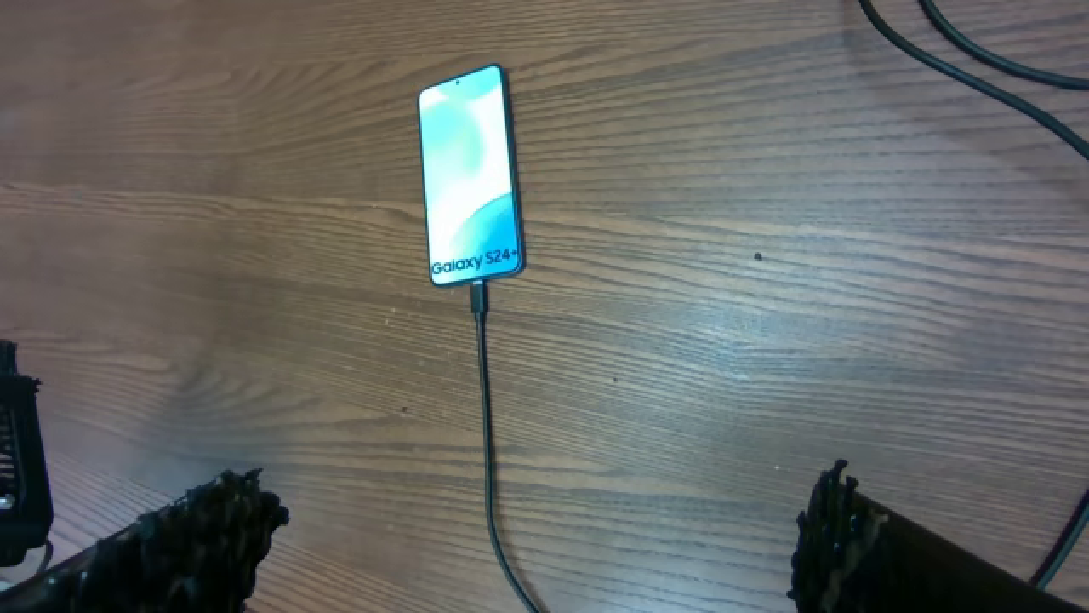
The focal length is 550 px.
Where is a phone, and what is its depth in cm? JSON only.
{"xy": [467, 138], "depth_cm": 40.9}
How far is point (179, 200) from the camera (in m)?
0.542
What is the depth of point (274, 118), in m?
0.502
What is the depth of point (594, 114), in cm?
38.1
